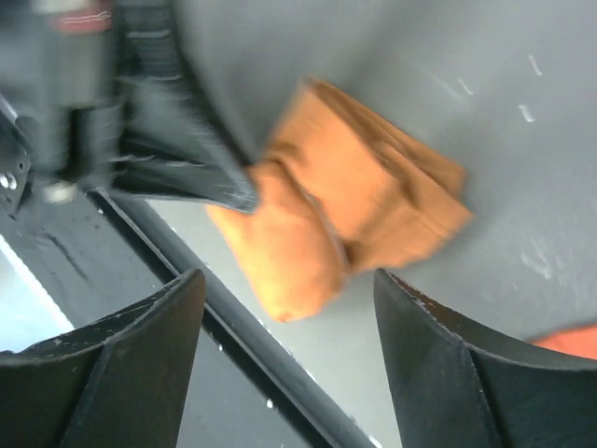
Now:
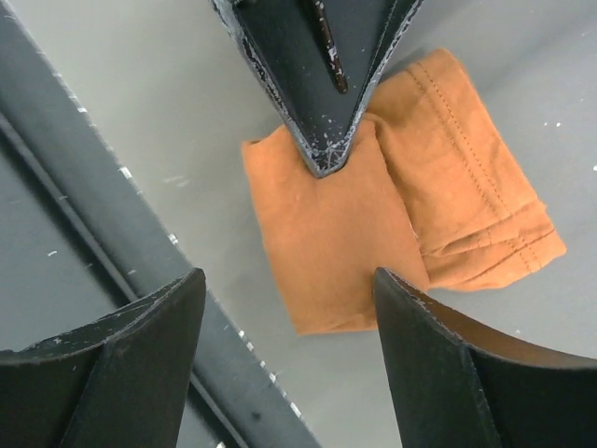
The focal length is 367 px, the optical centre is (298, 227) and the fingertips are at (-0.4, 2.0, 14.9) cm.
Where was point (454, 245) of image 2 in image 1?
[366, 233]
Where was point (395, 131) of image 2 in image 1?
[296, 158]
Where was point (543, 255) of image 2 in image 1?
[451, 224]
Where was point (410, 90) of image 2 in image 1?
[295, 127]
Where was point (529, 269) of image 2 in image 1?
[444, 239]
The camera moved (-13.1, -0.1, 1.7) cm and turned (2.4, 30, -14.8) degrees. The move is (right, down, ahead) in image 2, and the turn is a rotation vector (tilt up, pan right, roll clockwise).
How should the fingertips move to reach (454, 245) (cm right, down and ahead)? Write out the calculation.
Match in image 1: (366, 233)
Lens distortion: small
Without the rotation = (366, 233) rotated by (-2.4, -30, 14.8) degrees = (164, 241)
Parallax in x = 164 − 454 = -290 px
Pixels from centre = 164 − 298 = -134 px
Depth = (focal length × move right − pixels from centre × move ahead) ÷ parallax = (367 × (-13.1) − (-134) × 1.7) ÷ (-290) = (-4807.7 − (-227.8)) ÷ (-290) = -4579.9 ÷ (-290) = 15.8 cm
Right of the camera = (x − centre x) × depth ÷ focal length = (454 − 298) × 15.8 ÷ 367 = 6.7 cm
Down from the camera = (y − centre y) × depth ÷ focal length = (245 − 227) × 15.8 ÷ 367 = 0.8 cm
From the fingertips = (right, down, depth) − fingertips = (6.7, 0.8, 15.8) − (-0.4, 2.0, 14.9) = (7.1, -1.2, 0.9) cm
Between the fingers? no
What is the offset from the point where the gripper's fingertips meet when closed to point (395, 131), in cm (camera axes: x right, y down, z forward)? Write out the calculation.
Match in image 1: (296, 158)
Lens distortion: small
Without the rotation = (296, 158) rotated by (-2.4, -30, 14.8) degrees = (107, 140)
Parallax in x = 107 − 395 = -288 px
Pixels from centre = 107 − 298 = -191 px
Depth = (focal length × move right − pixels from centre × move ahead) ÷ parallax = (367 × (-13.1) − (-191) × 1.7) ÷ (-288) = (-4807.7 − (-324.7)) ÷ (-288) = -4483 ÷ (-288) = 15.6 cm
Right of the camera = (x − centre x) × depth ÷ focal length = (395 − 298) × 15.6 ÷ 367 = 4.1 cm
Down from the camera = (y − centre y) × depth ÷ focal length = (131 − 227) × 15.6 ÷ 367 = -4.1 cm
From the fingertips = (right, down, depth) − fingertips = (4.1, -4.1, 15.6) − (-0.4, 2.0, 14.9) = (4.5, -6.1, 0.7) cm
Between the fingers? no
